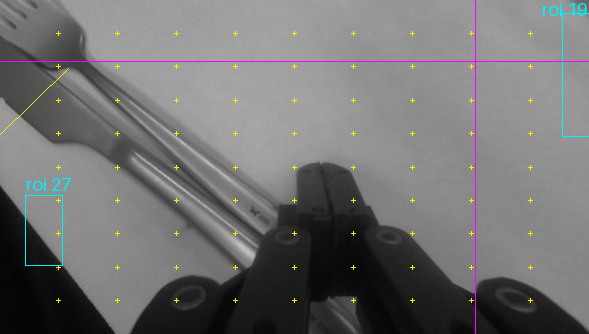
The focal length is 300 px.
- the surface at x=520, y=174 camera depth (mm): 111
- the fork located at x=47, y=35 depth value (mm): 122
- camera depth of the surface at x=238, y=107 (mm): 118
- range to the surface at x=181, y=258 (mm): 111
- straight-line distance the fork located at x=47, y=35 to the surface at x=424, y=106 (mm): 153
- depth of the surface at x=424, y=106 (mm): 116
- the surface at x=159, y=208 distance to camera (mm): 114
